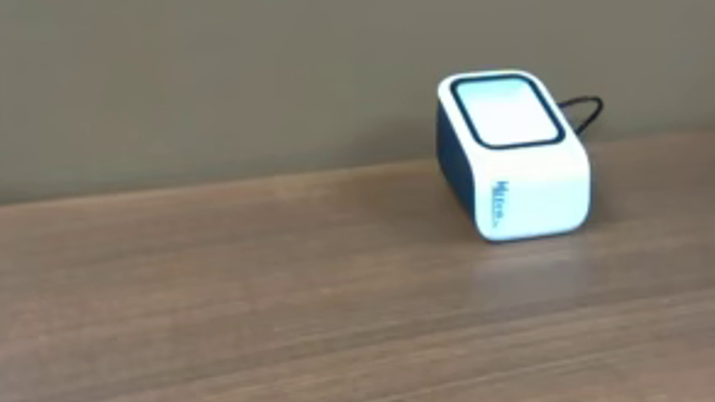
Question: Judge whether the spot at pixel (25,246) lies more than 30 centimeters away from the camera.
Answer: Yes

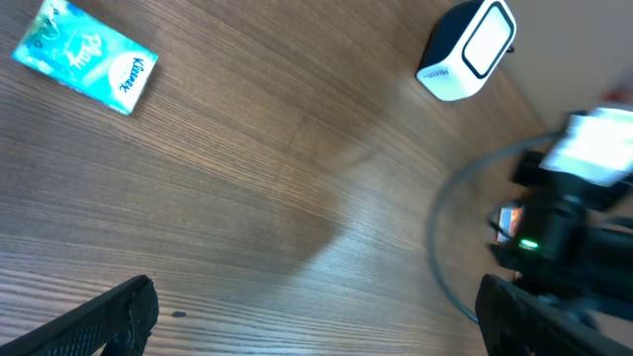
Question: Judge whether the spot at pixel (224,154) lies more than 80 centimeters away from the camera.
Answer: No

